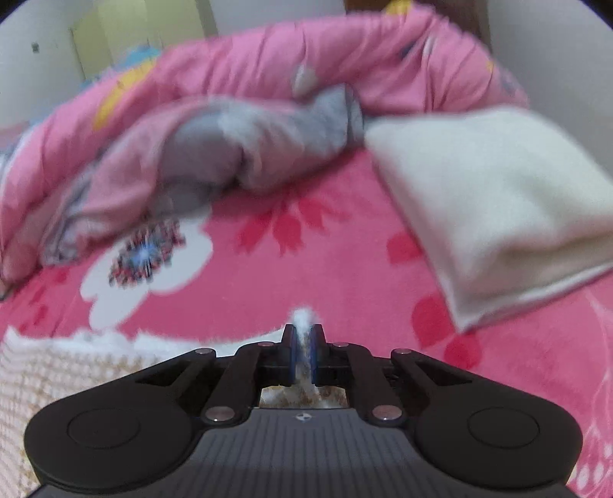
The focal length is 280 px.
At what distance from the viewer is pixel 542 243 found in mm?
146

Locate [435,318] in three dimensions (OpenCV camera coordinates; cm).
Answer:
(9.7, 4.1, 19.3)

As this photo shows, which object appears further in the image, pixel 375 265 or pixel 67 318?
pixel 67 318

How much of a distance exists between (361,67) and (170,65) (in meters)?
0.31

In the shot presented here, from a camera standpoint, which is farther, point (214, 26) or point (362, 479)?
point (214, 26)

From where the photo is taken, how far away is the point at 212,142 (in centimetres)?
29.2

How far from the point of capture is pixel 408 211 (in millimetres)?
270

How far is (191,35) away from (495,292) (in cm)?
219.2

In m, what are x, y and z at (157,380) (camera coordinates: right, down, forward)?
(-0.041, 0.033, 0.068)

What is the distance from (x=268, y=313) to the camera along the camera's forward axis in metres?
0.24

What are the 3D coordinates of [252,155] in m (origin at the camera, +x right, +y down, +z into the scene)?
(-0.059, -0.120, 0.305)

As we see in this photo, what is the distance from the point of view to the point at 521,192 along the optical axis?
0.15 metres

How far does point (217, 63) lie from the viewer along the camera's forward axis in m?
0.36

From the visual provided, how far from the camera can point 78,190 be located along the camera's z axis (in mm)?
369

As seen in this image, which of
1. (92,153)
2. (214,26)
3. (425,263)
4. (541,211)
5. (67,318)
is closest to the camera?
(541,211)

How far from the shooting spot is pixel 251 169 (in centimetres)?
33.5

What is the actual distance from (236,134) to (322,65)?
0.22 m

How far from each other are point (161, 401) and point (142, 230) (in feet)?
1.39

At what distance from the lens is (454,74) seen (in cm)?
35.1

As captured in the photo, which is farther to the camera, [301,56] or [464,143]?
[301,56]

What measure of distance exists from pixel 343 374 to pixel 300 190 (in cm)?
31.5

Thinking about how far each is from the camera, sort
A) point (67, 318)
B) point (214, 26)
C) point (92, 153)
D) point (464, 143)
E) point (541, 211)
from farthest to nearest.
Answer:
1. point (214, 26)
2. point (92, 153)
3. point (67, 318)
4. point (464, 143)
5. point (541, 211)

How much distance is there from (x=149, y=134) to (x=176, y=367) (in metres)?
0.36
